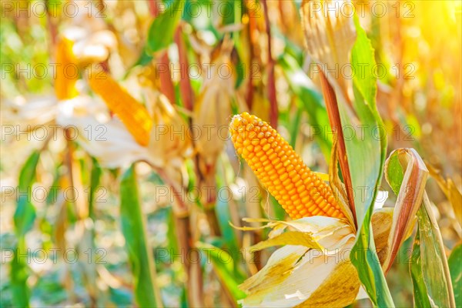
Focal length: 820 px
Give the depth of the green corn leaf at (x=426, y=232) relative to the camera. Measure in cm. 90.7 cm
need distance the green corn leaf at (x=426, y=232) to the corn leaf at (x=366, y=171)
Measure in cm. 10.9 cm
